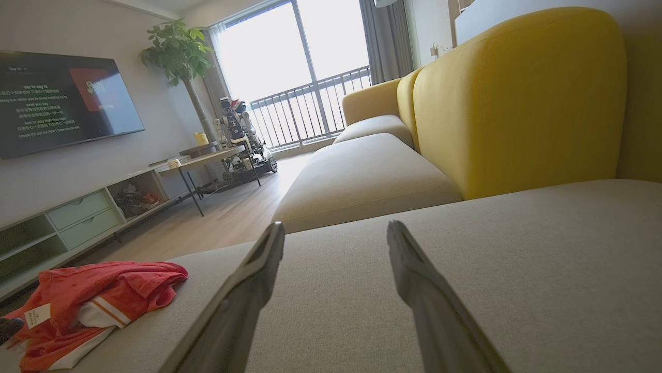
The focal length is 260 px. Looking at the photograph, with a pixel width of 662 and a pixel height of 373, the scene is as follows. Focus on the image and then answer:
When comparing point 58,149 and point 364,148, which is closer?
point 364,148

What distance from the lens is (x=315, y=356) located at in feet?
0.808

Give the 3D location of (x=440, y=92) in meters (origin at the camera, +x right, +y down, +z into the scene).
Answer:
(0.332, -0.281, 0.776)

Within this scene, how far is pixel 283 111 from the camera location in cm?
358.3

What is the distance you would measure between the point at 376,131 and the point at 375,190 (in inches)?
44.00

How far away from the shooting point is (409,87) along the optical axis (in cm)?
154.0

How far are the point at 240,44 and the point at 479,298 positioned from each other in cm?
393.7

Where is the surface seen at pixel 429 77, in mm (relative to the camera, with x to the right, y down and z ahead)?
(373, -412, 978)

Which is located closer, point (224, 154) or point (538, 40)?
point (538, 40)

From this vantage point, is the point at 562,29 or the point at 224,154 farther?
the point at 224,154

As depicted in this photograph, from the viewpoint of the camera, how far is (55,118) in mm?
1716

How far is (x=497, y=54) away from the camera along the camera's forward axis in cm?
50.6

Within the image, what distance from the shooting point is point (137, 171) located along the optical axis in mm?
2333

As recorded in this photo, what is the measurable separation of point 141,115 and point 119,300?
2.725m

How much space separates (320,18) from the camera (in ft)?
10.259

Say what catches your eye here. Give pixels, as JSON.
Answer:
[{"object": "window", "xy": [310, 67]}]

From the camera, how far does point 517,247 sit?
0.311 meters

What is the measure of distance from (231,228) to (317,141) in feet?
6.991
